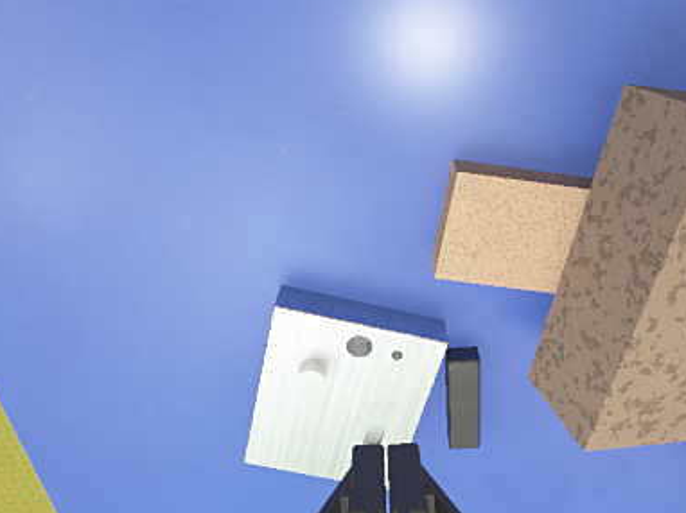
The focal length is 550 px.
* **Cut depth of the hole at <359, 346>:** 10 mm
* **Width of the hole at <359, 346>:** 12 mm
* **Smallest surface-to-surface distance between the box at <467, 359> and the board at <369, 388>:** 5 mm
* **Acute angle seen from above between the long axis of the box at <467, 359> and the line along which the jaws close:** 88°
